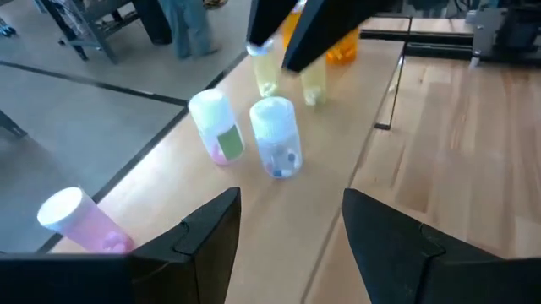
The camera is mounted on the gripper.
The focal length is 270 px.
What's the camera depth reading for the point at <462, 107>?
about 17.5 inches

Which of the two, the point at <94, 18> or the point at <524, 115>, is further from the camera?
the point at <94, 18>

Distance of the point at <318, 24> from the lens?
about 4.0 inches

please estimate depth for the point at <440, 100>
about 18.3 inches

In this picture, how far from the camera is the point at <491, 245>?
about 11.7 inches

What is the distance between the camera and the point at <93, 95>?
about 97.7 inches

